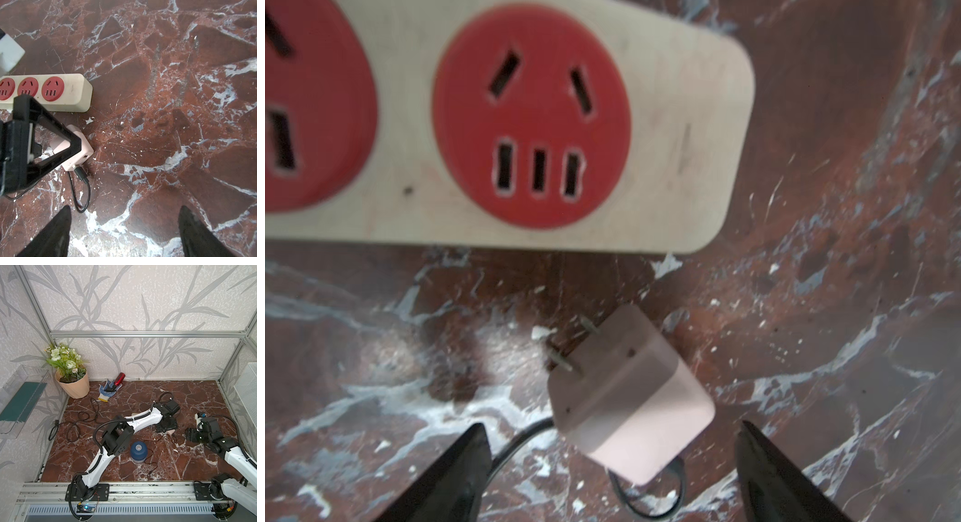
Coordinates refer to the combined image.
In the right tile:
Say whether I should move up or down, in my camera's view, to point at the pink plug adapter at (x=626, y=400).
Go up to aim at the pink plug adapter at (x=626, y=400).
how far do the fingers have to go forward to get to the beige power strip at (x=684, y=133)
1.2 centimeters from the fingertips.
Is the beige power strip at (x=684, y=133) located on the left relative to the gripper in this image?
no
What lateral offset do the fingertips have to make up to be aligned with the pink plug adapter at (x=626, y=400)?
From here, 0.6 centimeters right.
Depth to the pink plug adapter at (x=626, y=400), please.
It's about 9.4 centimeters away.
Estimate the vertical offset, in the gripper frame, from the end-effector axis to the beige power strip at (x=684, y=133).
8.1 centimeters up in the tool frame.
